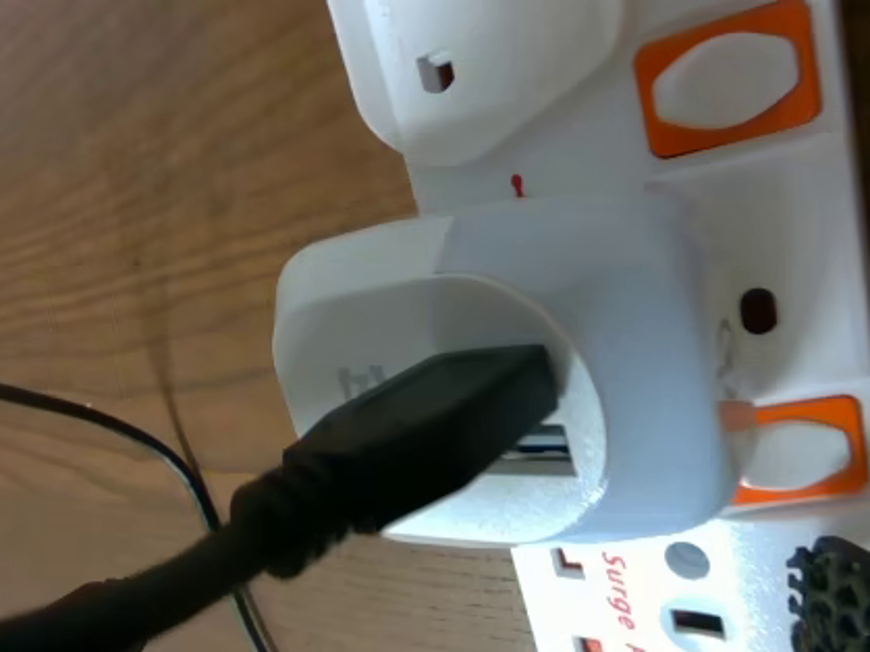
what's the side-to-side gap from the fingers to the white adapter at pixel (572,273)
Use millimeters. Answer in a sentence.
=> The lateral move that lines the hand up with the white adapter at pixel (572,273) is 15 mm to the right.
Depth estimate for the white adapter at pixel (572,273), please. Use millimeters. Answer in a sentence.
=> From the lens, the white adapter at pixel (572,273) is about 74 mm away.
